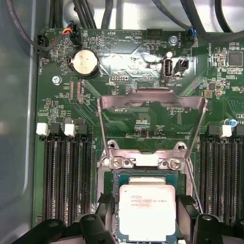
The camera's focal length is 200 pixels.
Looking through the camera, point (x=165, y=43) is about 0.166 meters away.
The z-distance from the camera to the motherboard @ (x=124, y=65) is 0.167 meters.
The cpu @ (x=147, y=210) lies at roughly 0.151 meters from the camera.
From where the picture was taken, the metal load plate @ (x=152, y=109) is about 0.164 meters away.
The distance between the camera and point (x=34, y=87) comes out to 0.168 meters.
Point (x=115, y=205) sits 0.155 meters from the camera.
